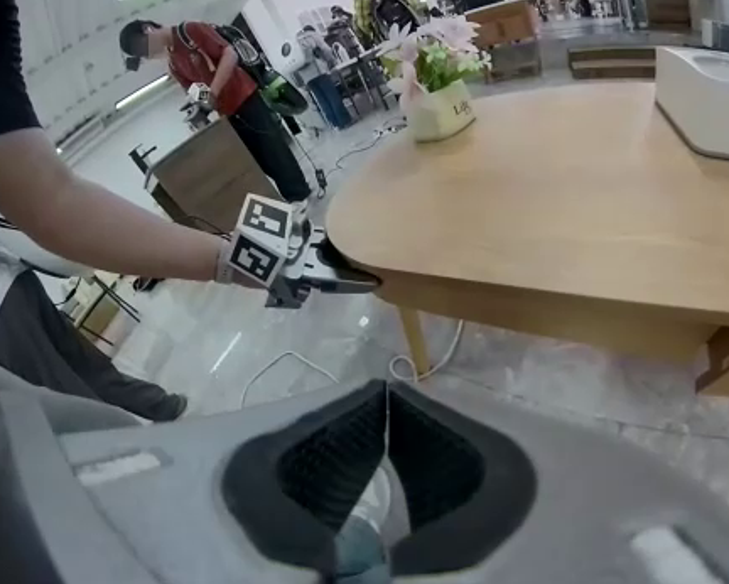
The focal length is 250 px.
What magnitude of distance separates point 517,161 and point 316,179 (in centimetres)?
207.4

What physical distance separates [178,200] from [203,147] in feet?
0.95

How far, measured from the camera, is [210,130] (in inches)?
40.36

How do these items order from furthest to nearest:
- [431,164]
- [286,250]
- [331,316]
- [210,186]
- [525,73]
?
1. [525,73]
2. [210,186]
3. [331,316]
4. [431,164]
5. [286,250]

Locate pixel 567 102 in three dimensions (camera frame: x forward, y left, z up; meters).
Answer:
(0.268, -0.328, 0.296)

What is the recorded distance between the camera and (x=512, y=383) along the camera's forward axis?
1.665 ft

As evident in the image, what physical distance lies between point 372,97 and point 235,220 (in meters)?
3.11

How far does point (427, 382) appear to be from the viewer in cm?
61.2

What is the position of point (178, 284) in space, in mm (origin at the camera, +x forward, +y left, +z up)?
(2010, 1652, 25)

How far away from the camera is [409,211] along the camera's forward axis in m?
0.27

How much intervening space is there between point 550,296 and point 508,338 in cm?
49.6

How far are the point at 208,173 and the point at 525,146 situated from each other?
4.514 feet

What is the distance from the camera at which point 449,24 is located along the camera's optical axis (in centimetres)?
23.6

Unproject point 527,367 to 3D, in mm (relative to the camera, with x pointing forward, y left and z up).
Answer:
(509, -361, -179)

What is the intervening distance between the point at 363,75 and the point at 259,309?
11.498 feet

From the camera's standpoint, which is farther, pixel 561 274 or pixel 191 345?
pixel 191 345

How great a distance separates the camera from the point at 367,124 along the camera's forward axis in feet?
8.74

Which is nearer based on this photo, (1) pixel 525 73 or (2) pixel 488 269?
(2) pixel 488 269

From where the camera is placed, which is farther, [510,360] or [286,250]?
[510,360]

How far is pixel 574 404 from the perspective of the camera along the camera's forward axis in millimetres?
414

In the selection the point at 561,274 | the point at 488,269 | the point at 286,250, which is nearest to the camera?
the point at 561,274

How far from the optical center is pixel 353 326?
0.84 metres

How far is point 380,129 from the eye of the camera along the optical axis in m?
2.25
